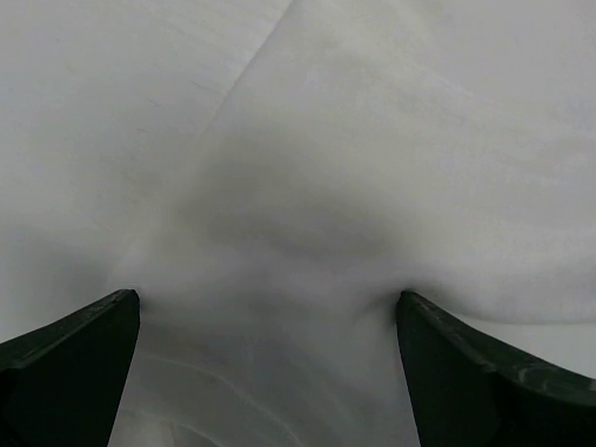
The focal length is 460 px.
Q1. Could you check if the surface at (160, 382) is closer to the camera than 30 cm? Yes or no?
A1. Yes.

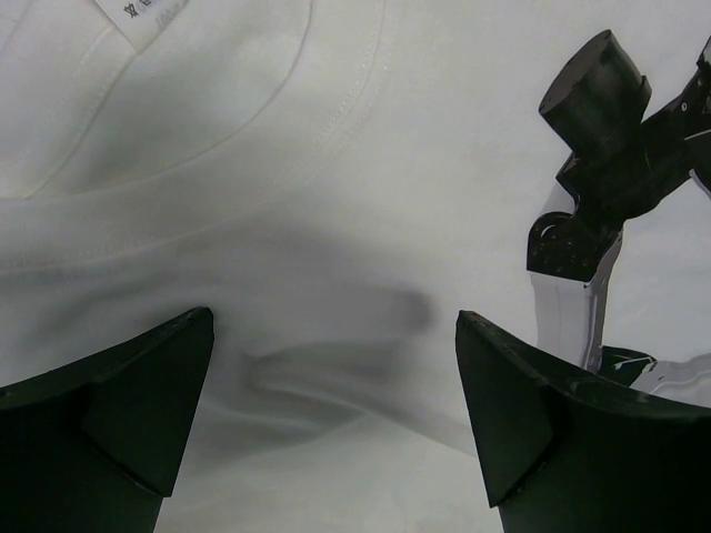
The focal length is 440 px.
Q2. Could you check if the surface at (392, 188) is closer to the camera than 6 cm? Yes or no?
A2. No.

